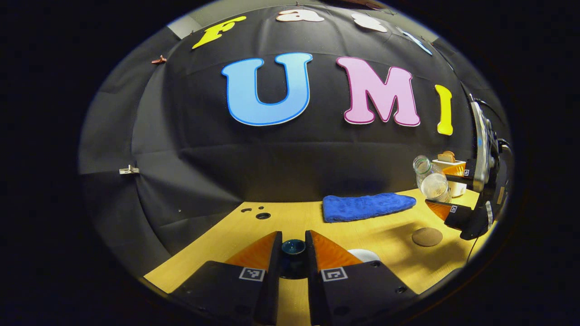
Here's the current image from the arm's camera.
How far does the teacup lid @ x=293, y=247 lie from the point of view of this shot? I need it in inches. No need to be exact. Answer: About 5in.
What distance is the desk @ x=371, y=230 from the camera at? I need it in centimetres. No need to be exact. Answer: About 34cm.
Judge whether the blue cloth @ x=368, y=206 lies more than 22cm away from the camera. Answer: Yes.
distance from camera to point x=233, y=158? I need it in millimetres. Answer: About 537mm.
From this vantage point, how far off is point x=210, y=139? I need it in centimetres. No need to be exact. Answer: About 50cm.
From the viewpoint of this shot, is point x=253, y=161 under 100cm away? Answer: Yes.
